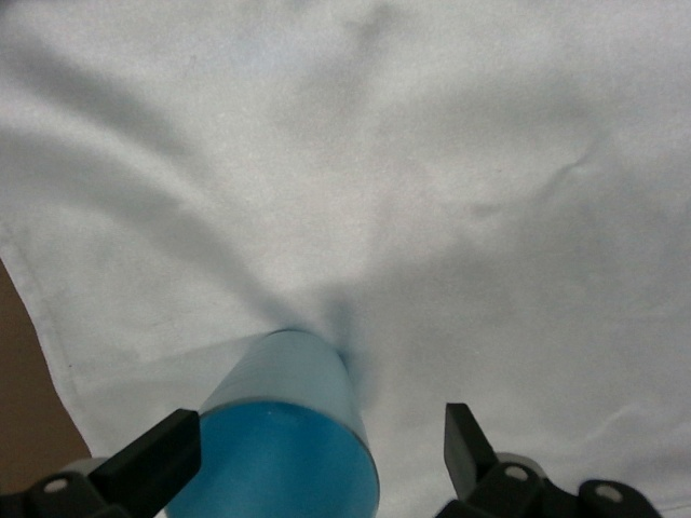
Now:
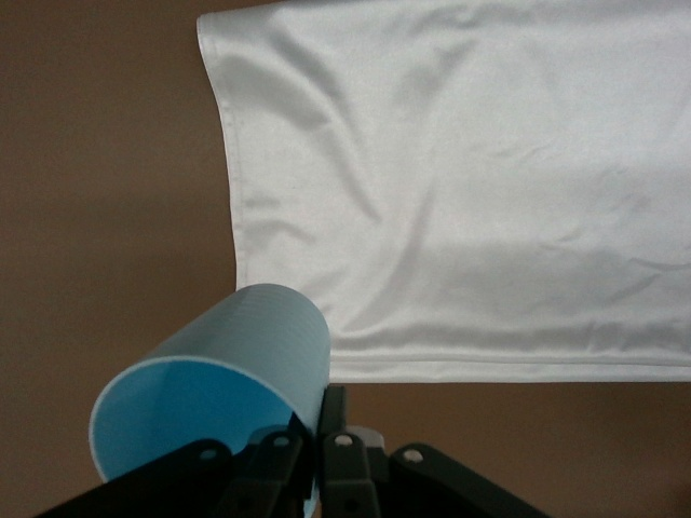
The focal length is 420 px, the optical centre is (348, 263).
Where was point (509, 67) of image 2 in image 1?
[493, 32]
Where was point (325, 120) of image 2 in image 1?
[174, 200]
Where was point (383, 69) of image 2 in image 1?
[260, 83]
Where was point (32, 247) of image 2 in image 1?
out of view
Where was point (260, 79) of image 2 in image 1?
[26, 149]
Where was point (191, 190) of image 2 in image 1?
out of view
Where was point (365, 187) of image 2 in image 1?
[281, 300]
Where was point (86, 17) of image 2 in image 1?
out of view
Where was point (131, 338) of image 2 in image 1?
out of view
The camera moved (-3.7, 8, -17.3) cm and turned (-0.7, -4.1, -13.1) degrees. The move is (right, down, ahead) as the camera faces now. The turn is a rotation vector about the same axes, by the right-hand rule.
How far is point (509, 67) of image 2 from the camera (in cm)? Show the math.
Match in image 1: (493, 32)
Lens distortion: small
Corrected for the turn = (493, 32) rotated by (0.7, 4.1, 13.1) degrees = (580, 62)
Parallax in x = 580 − 509 = 71 px
Pixels from centre = 580 − 348 = 232 px
Depth = (focal length × move right − pixels from centre × move ahead) / parallax = (420 × (-3.7) − 232 × (-17.3)) / 71 = (-1554 − (-4013.6)) / 71 = 2459.6 / 71 = 34.6 cm
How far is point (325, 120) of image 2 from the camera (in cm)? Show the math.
Match in image 1: (174, 200)
Lens distortion: small
Corrected for the turn = (174, 200) rotated by (0.7, 4.1, 13.1) degrees = (226, 163)
Parallax in x = 226 − 325 = -99 px
Pixels from centre = 226 − 348 = -122 px
Depth = (focal length × move right − pixels from centre × move ahead) / parallax = (420 × (-3.7) − (-122) × (-17.3)) / (-99) = (-1554 − 2110.6) / (-99) = -3664.6 / (-99) = 37.0 cm
